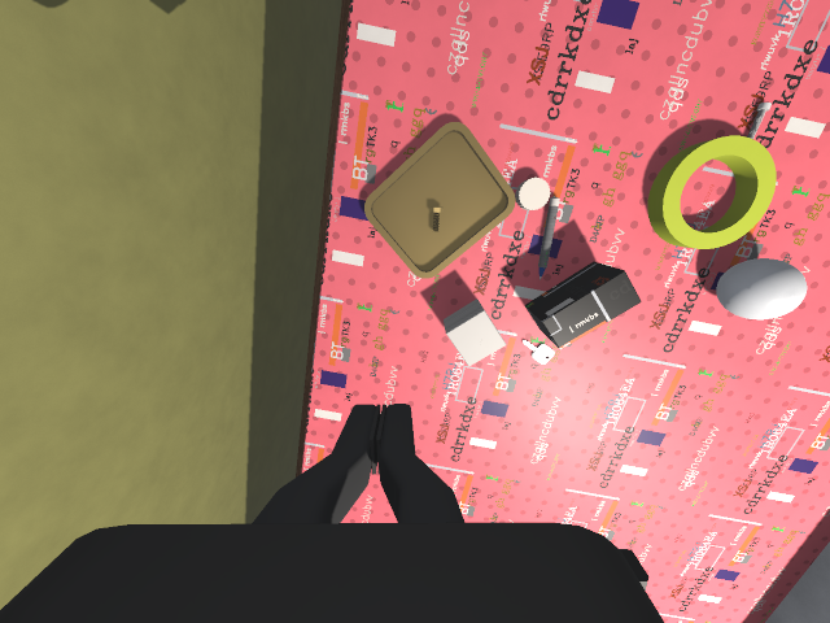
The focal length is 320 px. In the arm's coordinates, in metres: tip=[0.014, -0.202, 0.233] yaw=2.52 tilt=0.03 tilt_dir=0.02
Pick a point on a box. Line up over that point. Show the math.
Box: pixel (582, 303)
Spot straight below the gripper: (411, 279)
Error right in the picture ~ 0.181 m
Error up in the picture ~ -0.013 m
Picture right, in the arm's axes = (cos(yaw), sin(yaw)) = (cos(2.52), sin(2.52)) = (-0.813, 0.582)
Picture up, in the arm's axes = (-sin(yaw), cos(yaw)) = (-0.582, -0.813)
Move = error right * picture right + error up * picture up = 0.181 * (-0.813, 0.582) + (-0.013) * (-0.582, -0.813) = (-0.140, 0.116) m
Target = tip + move = (0.014, -0.202) + (-0.140, 0.116) = (-0.126, -0.086) m
Distance to move = sqrt((-0.140)**2 + 0.116**2) = 0.182 m
Already lined up (within 0.02 m)? 0.182 >= 0.02, so no
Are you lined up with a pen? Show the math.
Pen: pixel (547, 235)
Spot straight below the gripper: (411, 279)
Error right in the picture ~ 0.157 m
Error up in the picture ~ 0.051 m
Picture right, in the arm's axes = (cos(yaw), sin(yaw)) = (cos(2.52), sin(2.52)) = (-0.813, 0.582)
Picture up, in the arm's axes = (-sin(yaw), cos(yaw)) = (-0.582, -0.813)
Move = error right * picture right + error up * picture up = 0.157 * (-0.813, 0.582) + 0.051 * (-0.582, -0.813) = (-0.157, 0.050) m
Target = tip + move = (0.014, -0.202) + (-0.157, 0.050) = (-0.143, -0.152) m
Distance to move = sqrt((-0.157)**2 + 0.050**2) = 0.165 m
Lined up (within 0.02 m)? 0.165 >= 0.02, so no
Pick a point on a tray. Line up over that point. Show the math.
Tray: pixel (448, 186)
Spot straight below the gripper: (411, 279)
Error right in the picture ~ 0.043 m
Error up in the picture ~ 0.106 m
Picture right, in the arm's axes = (cos(yaw), sin(yaw)) = (cos(2.52), sin(2.52)) = (-0.813, 0.582)
Picture up, in the arm's axes = (-sin(yaw), cos(yaw)) = (-0.582, -0.813)
Move = error right * picture right + error up * picture up = 0.043 * (-0.813, 0.582) + 0.106 * (-0.582, -0.813) = (-0.097, -0.061) m
Target = tip + move = (0.014, -0.202) + (-0.097, -0.061) = (-0.083, -0.263) m
Distance to move = sqrt((-0.097)**2 + (-0.061)**2) = 0.115 m
Already lined up (within 0.02 m)? 0.115 >= 0.02, so no
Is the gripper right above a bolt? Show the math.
Bolt: pixel (436, 217)
Spot straight below the gripper: (411, 279)
Error right in the picture ~ 0.031 m
Error up in the picture ~ 0.072 m
Picture right, in the arm's axes = (cos(yaw), sin(yaw)) = (cos(2.52), sin(2.52)) = (-0.813, 0.582)
Picture up, in the arm's axes = (-sin(yaw), cos(yaw)) = (-0.582, -0.813)
Move = error right * picture right + error up * picture up = 0.031 * (-0.813, 0.582) + 0.072 * (-0.582, -0.813) = (-0.067, -0.040) m
Target = tip + move = (0.014, -0.202) + (-0.067, -0.040) = (-0.053, -0.242) m
Distance to move = sqrt((-0.067)**2 + (-0.040)**2) = 0.078 m
Lined up (within 0.02 m)? 0.078 >= 0.02, so no
